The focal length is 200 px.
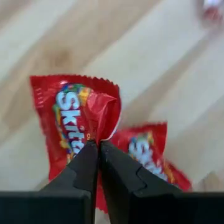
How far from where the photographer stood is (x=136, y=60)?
0.17m

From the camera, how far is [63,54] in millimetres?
157

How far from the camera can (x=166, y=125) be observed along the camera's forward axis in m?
0.17

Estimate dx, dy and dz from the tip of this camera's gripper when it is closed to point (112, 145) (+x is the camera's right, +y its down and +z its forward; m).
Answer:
(0.007, -0.004, -0.009)

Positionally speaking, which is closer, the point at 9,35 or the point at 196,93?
the point at 9,35

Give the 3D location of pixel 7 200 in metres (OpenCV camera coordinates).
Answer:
(-0.018, 0.016, 0.033)

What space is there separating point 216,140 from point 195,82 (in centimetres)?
5.3

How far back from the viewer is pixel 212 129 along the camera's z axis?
0.601 feet

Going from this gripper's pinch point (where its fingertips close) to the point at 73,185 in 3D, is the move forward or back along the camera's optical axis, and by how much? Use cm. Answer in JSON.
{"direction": "back", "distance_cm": 5.0}

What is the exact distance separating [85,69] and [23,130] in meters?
0.07

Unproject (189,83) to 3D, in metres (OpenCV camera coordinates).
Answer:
(0.063, -0.023, 0.176)

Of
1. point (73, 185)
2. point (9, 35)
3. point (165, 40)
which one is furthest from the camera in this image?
point (165, 40)

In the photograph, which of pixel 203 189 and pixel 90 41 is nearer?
pixel 90 41

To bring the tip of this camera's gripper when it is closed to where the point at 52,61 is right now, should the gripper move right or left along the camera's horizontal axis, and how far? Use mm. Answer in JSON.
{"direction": "left", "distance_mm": 40}

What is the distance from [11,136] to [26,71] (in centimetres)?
5.5

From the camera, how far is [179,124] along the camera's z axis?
178 millimetres

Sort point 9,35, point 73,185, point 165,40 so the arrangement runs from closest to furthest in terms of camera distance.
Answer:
point 73,185, point 9,35, point 165,40

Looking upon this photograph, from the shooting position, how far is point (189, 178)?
0.602 ft

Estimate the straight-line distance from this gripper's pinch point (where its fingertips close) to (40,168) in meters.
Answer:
0.08

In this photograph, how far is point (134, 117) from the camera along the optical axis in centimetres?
17.1

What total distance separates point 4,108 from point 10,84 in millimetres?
20

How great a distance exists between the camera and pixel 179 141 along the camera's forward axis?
0.18 metres

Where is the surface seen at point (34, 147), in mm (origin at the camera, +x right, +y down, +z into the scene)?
(-65, 30, 159)

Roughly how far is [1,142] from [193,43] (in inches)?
6.92

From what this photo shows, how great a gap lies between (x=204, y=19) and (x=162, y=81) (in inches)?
2.30

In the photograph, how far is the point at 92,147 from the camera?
94 millimetres

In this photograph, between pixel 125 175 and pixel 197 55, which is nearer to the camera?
pixel 125 175
